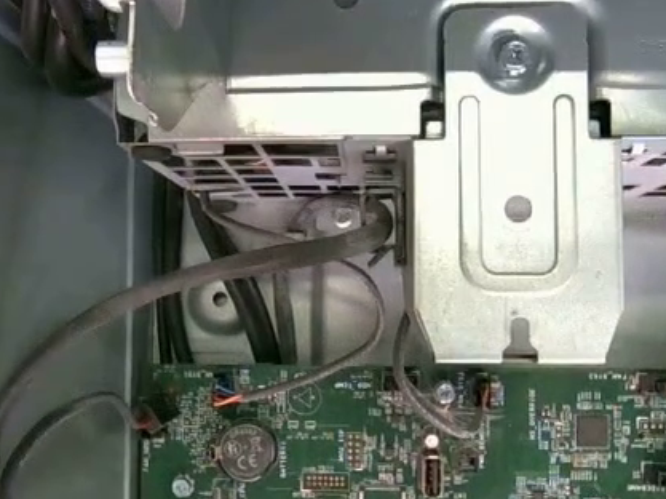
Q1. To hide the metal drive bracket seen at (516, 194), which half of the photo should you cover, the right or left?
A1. right

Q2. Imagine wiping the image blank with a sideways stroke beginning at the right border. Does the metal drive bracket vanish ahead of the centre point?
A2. yes

